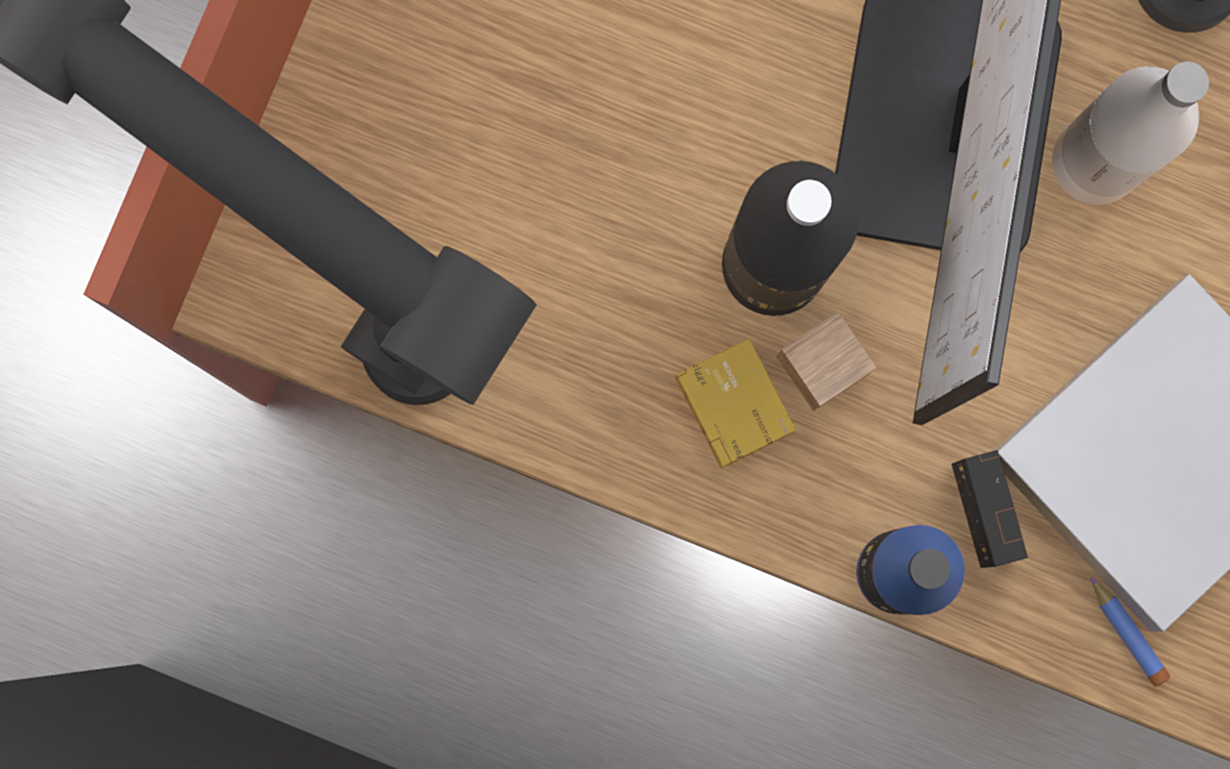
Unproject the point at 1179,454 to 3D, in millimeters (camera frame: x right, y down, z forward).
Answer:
(460, 57, 1934)

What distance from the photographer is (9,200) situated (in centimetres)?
263.3

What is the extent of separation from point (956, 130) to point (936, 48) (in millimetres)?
83

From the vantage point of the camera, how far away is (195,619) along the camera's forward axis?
2593mm

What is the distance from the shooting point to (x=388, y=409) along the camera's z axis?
6.480ft

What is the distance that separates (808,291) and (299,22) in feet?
1.627

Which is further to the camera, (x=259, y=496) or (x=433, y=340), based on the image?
(x=259, y=496)

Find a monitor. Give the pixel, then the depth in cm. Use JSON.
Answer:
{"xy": [919, 159], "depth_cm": 199.2}

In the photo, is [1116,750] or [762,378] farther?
[1116,750]

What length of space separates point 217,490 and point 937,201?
977 millimetres

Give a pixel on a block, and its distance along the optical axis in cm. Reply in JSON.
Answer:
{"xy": [825, 361], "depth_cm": 192.8}

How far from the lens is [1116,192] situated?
76.41 inches

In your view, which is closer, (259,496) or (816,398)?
(816,398)

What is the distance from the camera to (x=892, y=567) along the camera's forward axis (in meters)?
1.826

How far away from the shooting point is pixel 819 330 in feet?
6.335

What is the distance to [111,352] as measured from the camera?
2.619 metres

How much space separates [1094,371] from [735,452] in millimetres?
301

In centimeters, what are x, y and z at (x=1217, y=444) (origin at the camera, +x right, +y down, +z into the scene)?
(49.2, 4.9, 193.5)

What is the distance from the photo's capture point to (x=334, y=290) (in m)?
1.984
